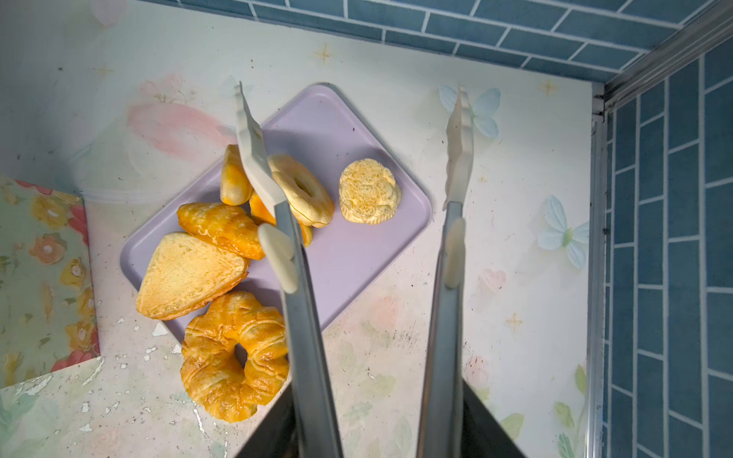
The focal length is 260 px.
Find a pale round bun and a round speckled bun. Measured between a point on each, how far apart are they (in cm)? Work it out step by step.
Pale round bun: at (311, 204), depth ≈ 30.3 cm
Round speckled bun: at (370, 193), depth ≈ 33.9 cm
Offset across the image ≈ 7.1 cm
Depth offset = 33.9 - 30.3 = 3.6 cm
Total distance = √(offset across the image² + depth offset²) = √(7.1² + 3.6²) = 8.0 cm
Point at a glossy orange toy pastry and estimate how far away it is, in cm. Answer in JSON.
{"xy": [227, 388], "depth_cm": 30.9}
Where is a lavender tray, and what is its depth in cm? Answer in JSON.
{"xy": [314, 129], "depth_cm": 39.7}
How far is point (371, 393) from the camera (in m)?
0.366
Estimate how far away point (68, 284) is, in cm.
31.8
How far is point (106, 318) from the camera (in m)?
0.350
